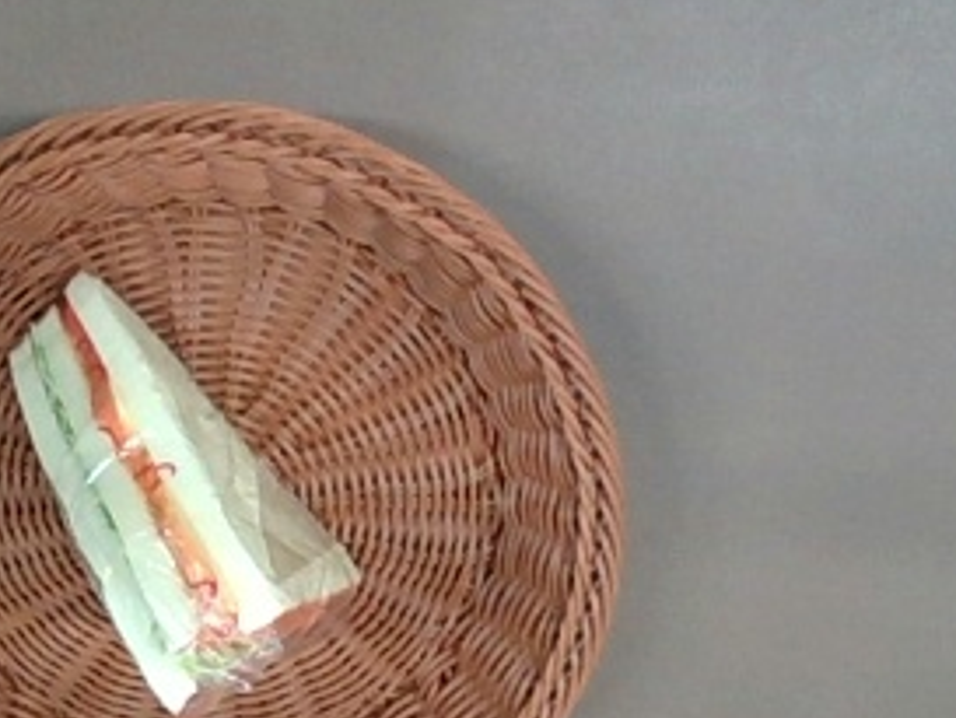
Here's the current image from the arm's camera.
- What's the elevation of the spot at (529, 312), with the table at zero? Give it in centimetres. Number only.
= 5.4
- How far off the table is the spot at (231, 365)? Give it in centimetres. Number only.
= 1.8
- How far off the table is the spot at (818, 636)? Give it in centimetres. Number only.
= 0.0
